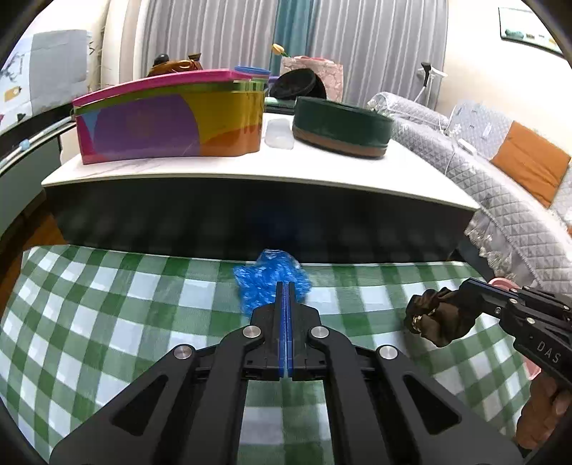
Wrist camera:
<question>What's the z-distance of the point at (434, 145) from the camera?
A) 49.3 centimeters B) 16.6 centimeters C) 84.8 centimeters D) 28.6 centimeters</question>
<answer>C) 84.8 centimeters</answer>
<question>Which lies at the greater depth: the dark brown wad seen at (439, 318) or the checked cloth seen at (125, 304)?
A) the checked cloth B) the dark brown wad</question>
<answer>A) the checked cloth</answer>
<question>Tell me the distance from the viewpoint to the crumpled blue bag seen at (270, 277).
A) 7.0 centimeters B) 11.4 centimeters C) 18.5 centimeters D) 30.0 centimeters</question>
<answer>C) 18.5 centimeters</answer>
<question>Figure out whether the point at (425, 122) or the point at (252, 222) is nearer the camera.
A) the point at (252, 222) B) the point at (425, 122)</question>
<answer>A) the point at (252, 222)</answer>
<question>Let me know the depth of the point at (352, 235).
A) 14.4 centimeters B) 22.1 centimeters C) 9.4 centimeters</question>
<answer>B) 22.1 centimeters</answer>
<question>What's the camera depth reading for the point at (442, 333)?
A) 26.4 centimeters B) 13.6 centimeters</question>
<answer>B) 13.6 centimeters</answer>
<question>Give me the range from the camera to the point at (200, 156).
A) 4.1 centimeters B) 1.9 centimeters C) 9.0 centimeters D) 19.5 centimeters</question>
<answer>D) 19.5 centimeters</answer>
